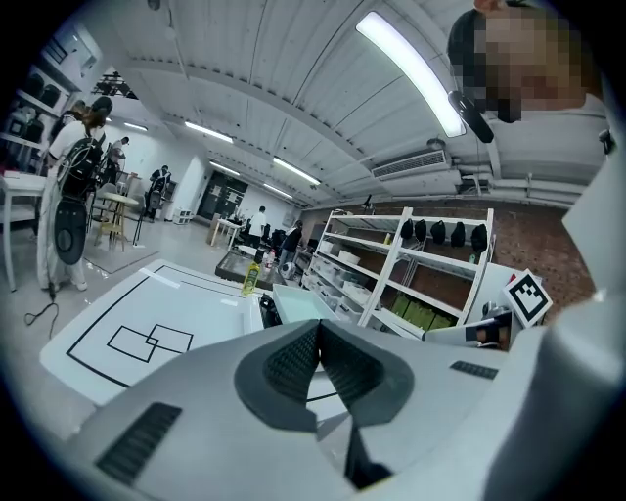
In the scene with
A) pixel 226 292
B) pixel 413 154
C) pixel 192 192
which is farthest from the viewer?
pixel 192 192

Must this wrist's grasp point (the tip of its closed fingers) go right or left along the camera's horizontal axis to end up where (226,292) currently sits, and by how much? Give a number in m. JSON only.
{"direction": "left", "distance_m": 0.374}

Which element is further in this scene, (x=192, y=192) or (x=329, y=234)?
(x=192, y=192)

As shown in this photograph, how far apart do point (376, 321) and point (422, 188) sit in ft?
7.477

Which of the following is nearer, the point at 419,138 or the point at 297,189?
the point at 419,138

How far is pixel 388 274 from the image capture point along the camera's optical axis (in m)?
1.788

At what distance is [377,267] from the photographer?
2631mm

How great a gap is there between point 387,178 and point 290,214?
3851 millimetres

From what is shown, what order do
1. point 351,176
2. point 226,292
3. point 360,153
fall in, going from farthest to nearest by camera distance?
1. point 351,176
2. point 360,153
3. point 226,292

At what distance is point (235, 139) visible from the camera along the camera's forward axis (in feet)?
10.037

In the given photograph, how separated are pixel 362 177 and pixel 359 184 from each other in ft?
1.230

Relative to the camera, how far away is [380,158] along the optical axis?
7.368 ft

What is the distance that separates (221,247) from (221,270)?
3516 mm

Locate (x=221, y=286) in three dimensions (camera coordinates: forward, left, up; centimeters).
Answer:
(56.1, 40.5, -16.0)

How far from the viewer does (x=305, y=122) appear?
1.823 metres

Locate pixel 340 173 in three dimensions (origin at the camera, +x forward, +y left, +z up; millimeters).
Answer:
(3298, -604, 1817)

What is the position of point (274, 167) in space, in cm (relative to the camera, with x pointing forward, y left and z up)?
(412.1, 127.6, 250.7)

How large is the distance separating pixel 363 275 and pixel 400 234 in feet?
3.650

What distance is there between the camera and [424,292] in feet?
5.918

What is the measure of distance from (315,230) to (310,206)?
1.474 metres

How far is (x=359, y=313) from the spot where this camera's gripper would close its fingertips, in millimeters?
2031

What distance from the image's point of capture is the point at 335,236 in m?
3.056

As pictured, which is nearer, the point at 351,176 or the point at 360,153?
the point at 360,153

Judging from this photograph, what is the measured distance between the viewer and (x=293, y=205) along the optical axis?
17.803 ft

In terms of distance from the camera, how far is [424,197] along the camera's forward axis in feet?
6.831

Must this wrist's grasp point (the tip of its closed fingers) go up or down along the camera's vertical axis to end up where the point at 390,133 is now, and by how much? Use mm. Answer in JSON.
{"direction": "up", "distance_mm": 1680}

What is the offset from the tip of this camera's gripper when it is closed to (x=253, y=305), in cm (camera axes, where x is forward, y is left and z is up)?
(28.6, 18.9, -11.3)
